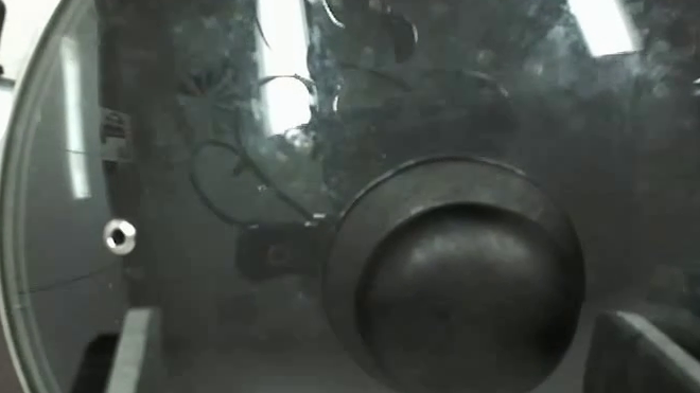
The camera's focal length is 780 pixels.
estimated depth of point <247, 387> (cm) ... 22.1
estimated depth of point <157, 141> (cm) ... 20.4
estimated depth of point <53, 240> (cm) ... 21.6
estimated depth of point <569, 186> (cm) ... 20.0
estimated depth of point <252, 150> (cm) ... 20.2
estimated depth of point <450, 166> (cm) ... 18.9
